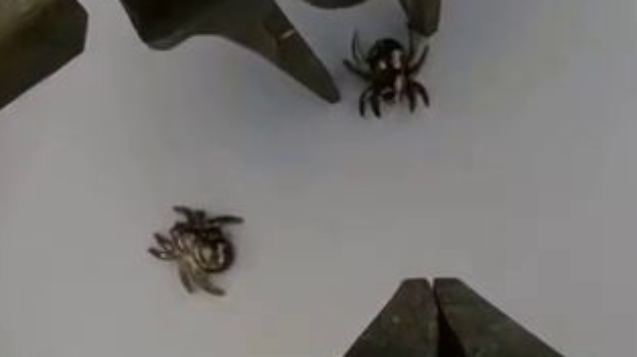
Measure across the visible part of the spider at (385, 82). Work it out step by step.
True span ≈ 2.4 cm
Opposite edges: (384, 38), (387, 107)
Span in pixels = √((387 - 384)² + (107 - 38)²) = 69 px
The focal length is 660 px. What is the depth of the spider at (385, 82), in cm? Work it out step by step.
Distance from the camera = focal length · true span / span in pixels = 660 · 2.4 / 69 = 23.0 cm
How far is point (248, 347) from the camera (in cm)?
20.3
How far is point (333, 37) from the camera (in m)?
0.222
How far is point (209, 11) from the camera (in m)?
0.157
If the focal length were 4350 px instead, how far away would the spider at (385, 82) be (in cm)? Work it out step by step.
Distance from the camera = focal length · true span / span in pixels = 4350 · 2.4 / 69 = 151.3 cm
